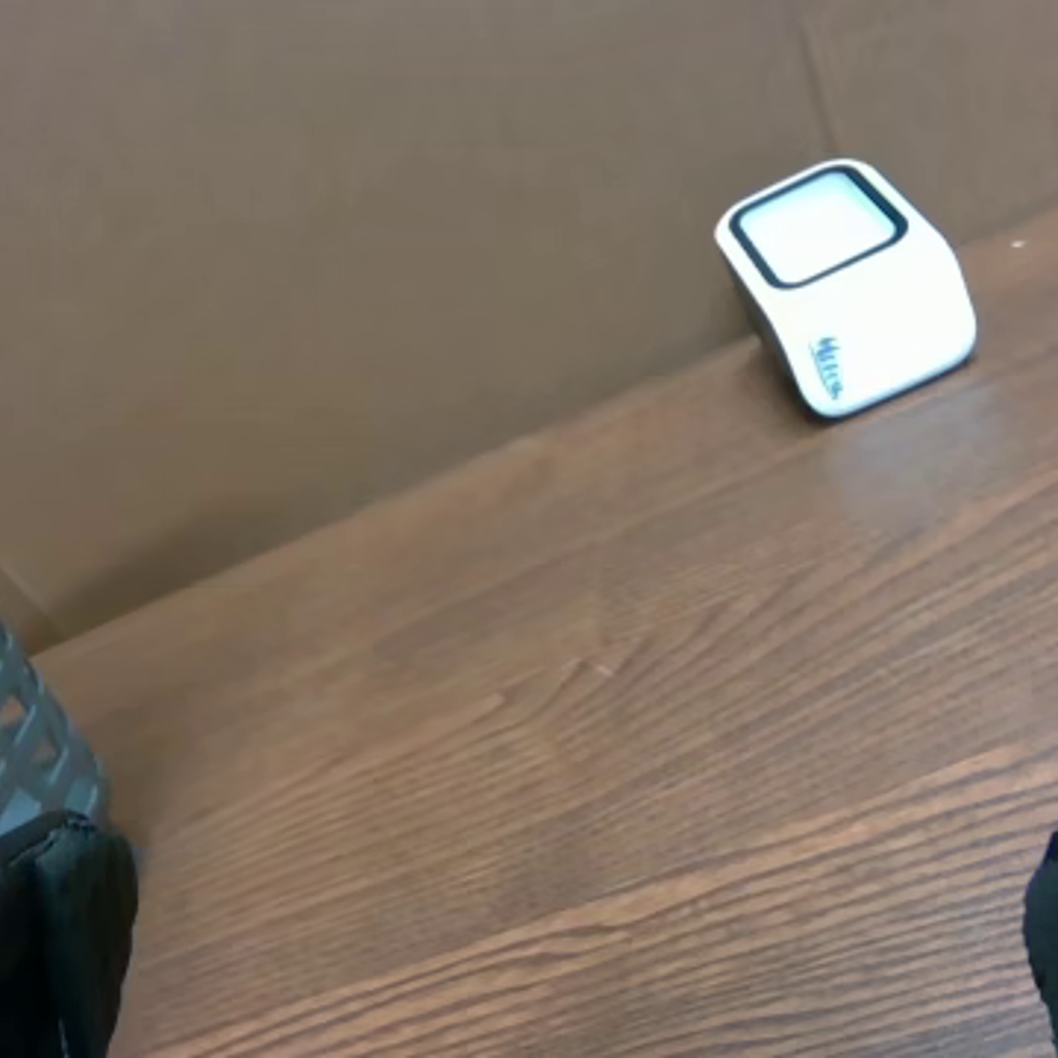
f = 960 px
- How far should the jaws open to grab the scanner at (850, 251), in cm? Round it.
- 9 cm or so.
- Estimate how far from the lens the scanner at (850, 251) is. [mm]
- Looks like 460 mm.
